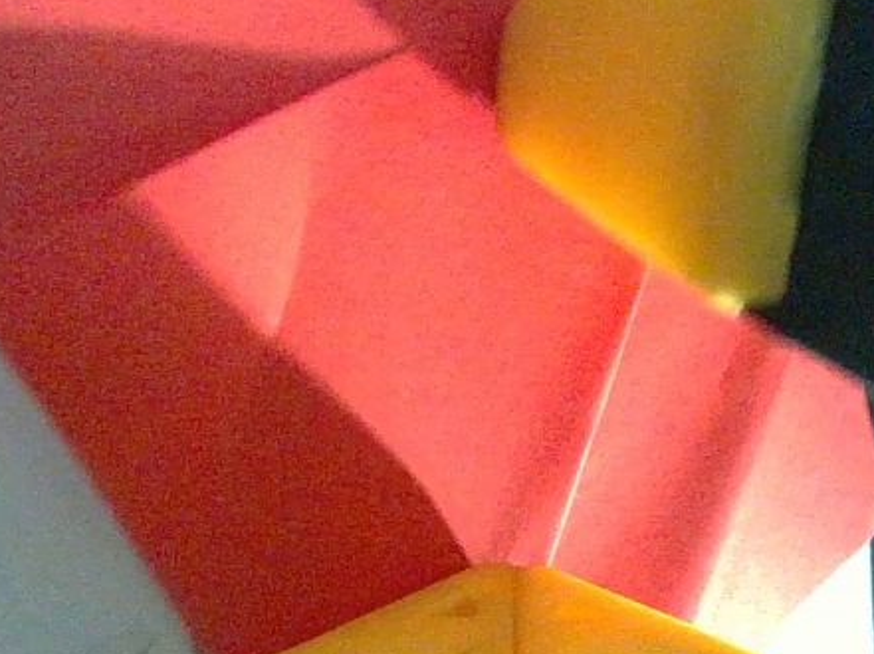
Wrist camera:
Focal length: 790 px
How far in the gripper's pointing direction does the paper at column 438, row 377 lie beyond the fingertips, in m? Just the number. 0.006
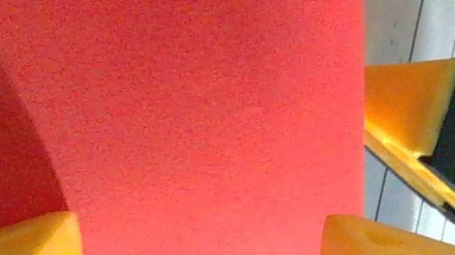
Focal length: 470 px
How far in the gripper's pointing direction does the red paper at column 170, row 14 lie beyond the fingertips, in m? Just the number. 0.041
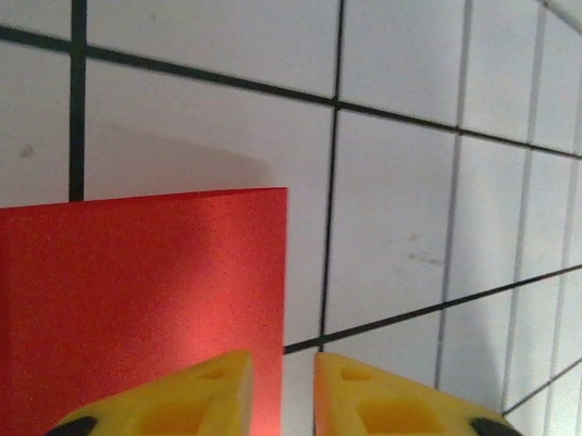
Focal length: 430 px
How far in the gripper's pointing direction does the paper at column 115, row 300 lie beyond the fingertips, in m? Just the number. 0.016
